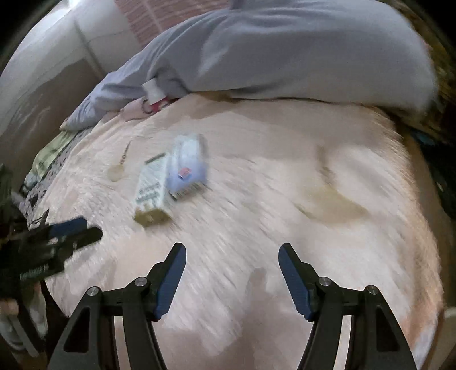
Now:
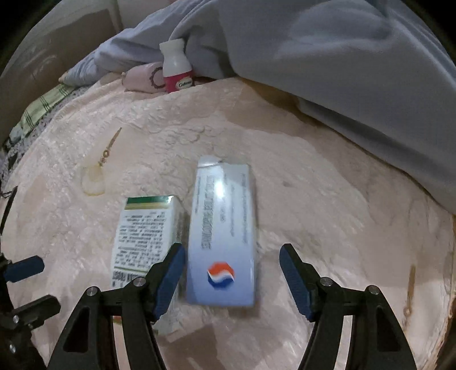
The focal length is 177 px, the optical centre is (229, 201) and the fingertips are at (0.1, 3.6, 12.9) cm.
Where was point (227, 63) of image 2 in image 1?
[183, 85]
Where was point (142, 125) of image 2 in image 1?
[144, 135]
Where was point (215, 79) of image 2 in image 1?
[181, 97]
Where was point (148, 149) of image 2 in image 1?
[149, 146]
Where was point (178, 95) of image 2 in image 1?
[161, 113]
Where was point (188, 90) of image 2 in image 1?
[166, 108]
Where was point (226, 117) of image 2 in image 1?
[191, 117]
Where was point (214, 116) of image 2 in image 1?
[184, 118]
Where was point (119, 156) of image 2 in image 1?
[132, 155]
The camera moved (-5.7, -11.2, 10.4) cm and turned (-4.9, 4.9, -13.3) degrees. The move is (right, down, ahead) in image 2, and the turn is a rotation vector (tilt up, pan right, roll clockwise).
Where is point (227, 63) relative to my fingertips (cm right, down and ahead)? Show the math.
In image 1: (183, 85)
Lens distortion: too large to triangulate
Depth ≈ 20.7 cm
Right of the camera ≈ -0.3 cm
Down from the camera ≈ -20.9 cm
From the fingertips = (right, down, depth) - fingertips = (-0.3, -20.9, 20.7) - (0.1, 3.6, 12.9) = (-0.4, -24.5, 7.8) cm
Between the fingers? no
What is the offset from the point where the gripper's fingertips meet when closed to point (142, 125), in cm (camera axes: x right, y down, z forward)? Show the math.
In image 1: (144, 135)
Lens distortion: too large to triangulate
Depth ≈ 19.9 cm
Right of the camera ≈ -11.6 cm
Down from the camera ≈ -10.1 cm
From the fingertips = (right, down, depth) - fingertips = (-11.6, -10.1, 19.9) - (0.1, 3.6, 12.9) = (-11.7, -13.7, 7.0) cm
Between the fingers? no
